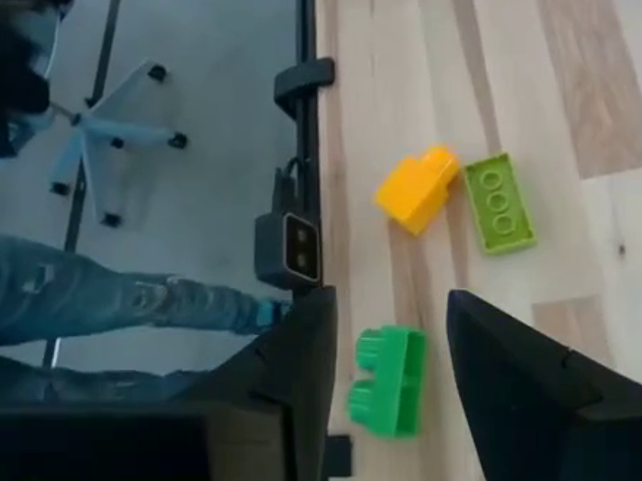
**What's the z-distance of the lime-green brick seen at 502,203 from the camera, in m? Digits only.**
0.308

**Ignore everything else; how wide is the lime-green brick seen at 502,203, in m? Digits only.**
0.031

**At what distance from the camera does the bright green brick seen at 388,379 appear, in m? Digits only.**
0.281

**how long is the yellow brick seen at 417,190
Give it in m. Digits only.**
0.062

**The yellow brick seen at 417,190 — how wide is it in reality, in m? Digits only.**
0.041

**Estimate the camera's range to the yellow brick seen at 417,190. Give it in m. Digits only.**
0.315

